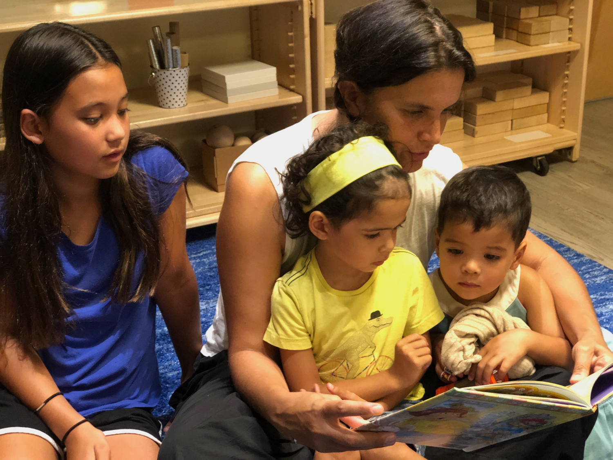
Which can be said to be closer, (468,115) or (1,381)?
(1,381)

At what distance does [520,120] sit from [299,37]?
1.24 metres

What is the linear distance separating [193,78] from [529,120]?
5.11 ft

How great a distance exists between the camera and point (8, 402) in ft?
3.59

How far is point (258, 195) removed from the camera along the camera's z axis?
1.09m

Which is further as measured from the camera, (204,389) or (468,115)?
(468,115)

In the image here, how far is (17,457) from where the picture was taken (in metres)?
1.01

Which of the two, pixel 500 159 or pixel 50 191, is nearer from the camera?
pixel 50 191

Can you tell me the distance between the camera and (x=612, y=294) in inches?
78.4

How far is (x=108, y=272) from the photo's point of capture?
46.2 inches

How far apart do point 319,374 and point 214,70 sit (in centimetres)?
154

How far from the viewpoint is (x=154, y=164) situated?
1.23m

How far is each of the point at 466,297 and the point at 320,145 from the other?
0.39 m

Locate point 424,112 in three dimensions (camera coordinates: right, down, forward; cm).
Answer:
(19, -19, 107)

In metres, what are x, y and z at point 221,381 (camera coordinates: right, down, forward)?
(-0.15, 0.26, 1.14)

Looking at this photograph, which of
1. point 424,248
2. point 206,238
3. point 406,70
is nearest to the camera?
point 406,70

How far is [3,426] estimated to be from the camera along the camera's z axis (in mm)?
1047

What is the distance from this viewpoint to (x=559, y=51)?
9.15ft

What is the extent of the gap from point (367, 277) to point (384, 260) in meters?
0.07

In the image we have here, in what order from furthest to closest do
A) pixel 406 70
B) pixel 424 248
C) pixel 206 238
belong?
1. pixel 206 238
2. pixel 424 248
3. pixel 406 70

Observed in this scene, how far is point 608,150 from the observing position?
10.2ft

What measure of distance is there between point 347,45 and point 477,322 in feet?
1.74

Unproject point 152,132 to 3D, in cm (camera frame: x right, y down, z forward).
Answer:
(-61, -38, 257)
